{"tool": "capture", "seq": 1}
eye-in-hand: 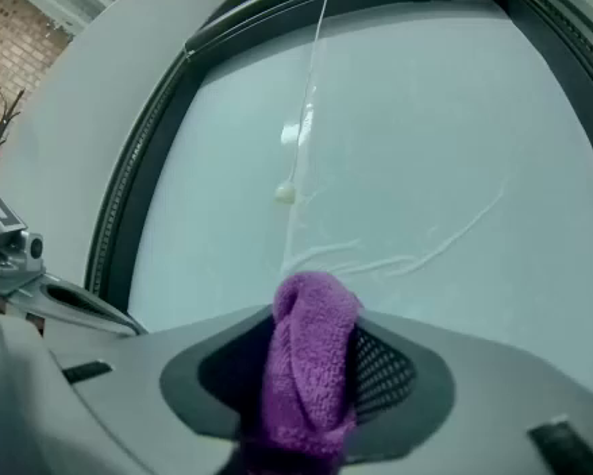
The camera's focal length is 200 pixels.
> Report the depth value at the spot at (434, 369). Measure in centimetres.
From the lens, the spot at (434, 369) is about 5.1 cm away.
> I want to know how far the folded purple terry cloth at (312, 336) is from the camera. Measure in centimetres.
Relative to the camera, the folded purple terry cloth at (312, 336) sits at a depth of 8.3 cm.
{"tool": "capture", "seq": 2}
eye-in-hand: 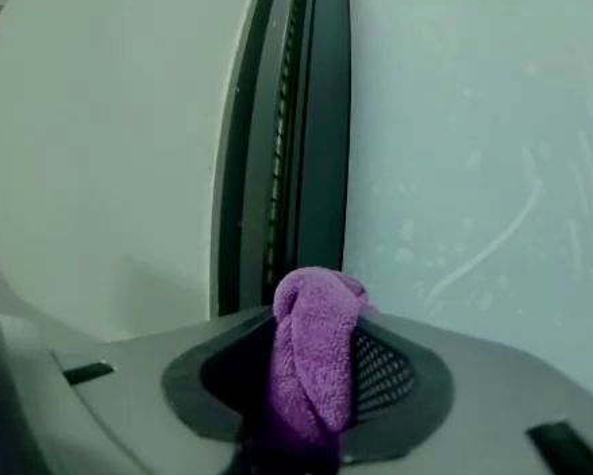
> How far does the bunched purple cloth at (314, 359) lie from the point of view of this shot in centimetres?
Looking through the camera, the bunched purple cloth at (314, 359) is about 8.5 cm away.
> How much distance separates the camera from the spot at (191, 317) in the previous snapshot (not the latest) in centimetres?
The estimated depth of the spot at (191, 317) in the previous snapshot (not the latest) from the camera is 28.7 cm.
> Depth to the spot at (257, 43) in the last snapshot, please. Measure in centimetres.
Along the camera's viewing axis, the spot at (257, 43) in the last snapshot is 14.7 cm out.
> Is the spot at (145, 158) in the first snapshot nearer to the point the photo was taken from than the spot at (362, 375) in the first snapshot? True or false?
False.
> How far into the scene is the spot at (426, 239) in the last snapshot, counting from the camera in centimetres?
The spot at (426, 239) in the last snapshot sits 12.6 cm from the camera.
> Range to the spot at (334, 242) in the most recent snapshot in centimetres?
Looking through the camera, the spot at (334, 242) in the most recent snapshot is about 17.4 cm away.
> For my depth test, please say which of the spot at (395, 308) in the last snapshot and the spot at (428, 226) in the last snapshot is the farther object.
Seen from the camera, of the spot at (395, 308) in the last snapshot and the spot at (428, 226) in the last snapshot the further one is the spot at (395, 308) in the last snapshot.
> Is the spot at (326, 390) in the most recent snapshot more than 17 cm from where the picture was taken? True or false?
False.
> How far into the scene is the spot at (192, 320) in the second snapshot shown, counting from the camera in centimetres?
The distance between the lens and the spot at (192, 320) in the second snapshot shown is 20.8 cm.
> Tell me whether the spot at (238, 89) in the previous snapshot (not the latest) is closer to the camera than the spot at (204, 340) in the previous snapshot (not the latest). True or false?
False.
